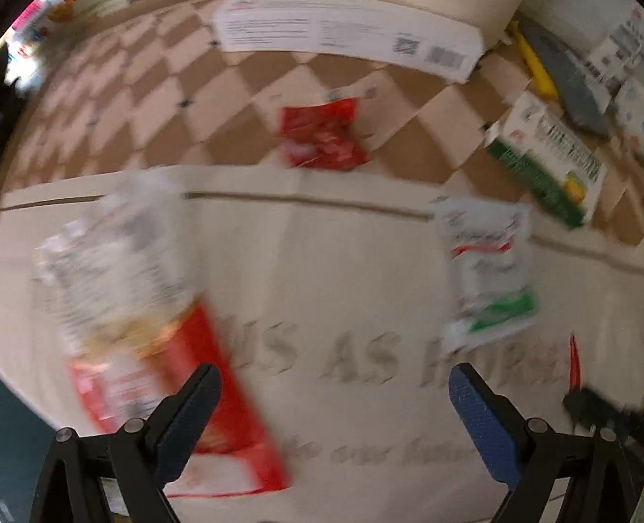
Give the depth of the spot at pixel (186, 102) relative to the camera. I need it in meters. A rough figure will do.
Roughly 0.21 meters.
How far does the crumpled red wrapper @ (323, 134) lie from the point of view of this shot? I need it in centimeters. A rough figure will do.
Approximately 19 centimeters.
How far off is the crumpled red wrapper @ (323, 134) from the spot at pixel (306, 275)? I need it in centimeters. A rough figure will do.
I'd say 10 centimeters.
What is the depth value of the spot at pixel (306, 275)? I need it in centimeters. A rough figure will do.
Roughly 18 centimeters from the viewpoint.
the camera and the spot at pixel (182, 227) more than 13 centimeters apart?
yes
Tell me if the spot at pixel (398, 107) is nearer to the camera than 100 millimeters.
no
